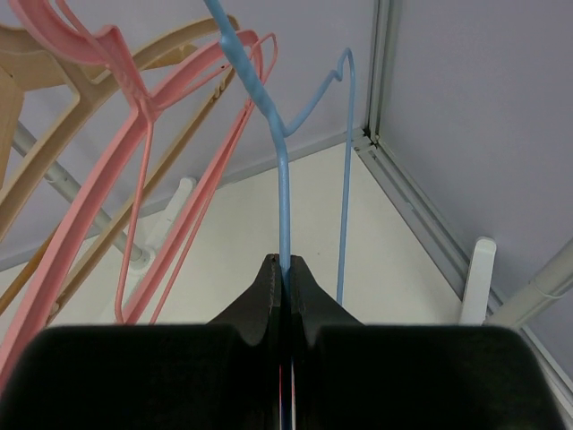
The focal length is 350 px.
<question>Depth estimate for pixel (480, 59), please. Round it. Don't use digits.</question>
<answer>Forty-three centimetres.</answer>
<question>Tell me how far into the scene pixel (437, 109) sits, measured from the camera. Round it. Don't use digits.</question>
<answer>Fifty-five centimetres.</answer>
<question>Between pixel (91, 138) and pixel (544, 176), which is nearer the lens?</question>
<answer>Pixel (544, 176).</answer>
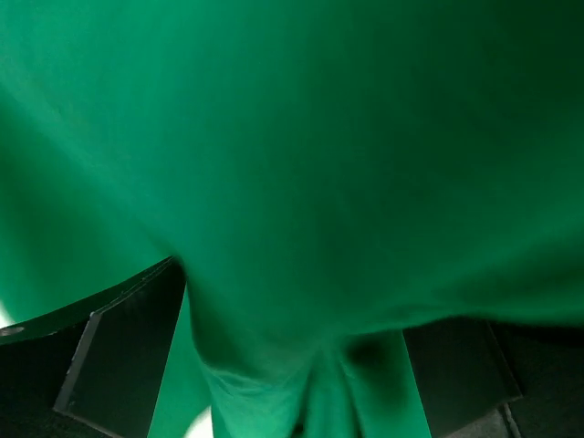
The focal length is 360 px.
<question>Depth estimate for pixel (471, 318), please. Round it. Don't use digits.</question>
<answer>Eight centimetres.</answer>
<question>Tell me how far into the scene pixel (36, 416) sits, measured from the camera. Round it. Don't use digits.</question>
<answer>Seven centimetres.</answer>
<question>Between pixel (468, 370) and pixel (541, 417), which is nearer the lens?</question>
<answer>Pixel (541, 417).</answer>
